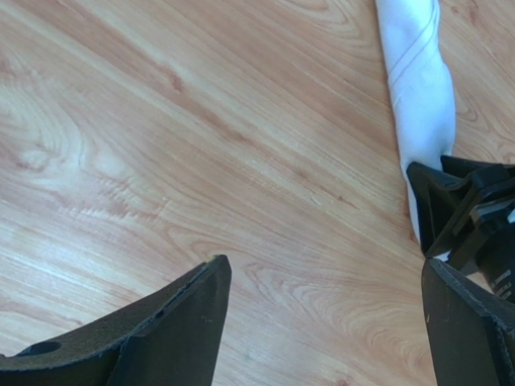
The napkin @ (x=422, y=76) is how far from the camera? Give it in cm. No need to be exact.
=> about 32 cm
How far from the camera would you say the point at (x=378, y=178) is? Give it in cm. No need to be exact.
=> about 35 cm
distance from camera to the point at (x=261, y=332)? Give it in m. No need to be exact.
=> about 0.33 m
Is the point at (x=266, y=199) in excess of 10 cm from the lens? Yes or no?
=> yes
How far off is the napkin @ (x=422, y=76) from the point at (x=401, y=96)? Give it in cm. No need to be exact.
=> about 2 cm
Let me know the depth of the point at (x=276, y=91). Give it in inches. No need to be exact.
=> about 13 in
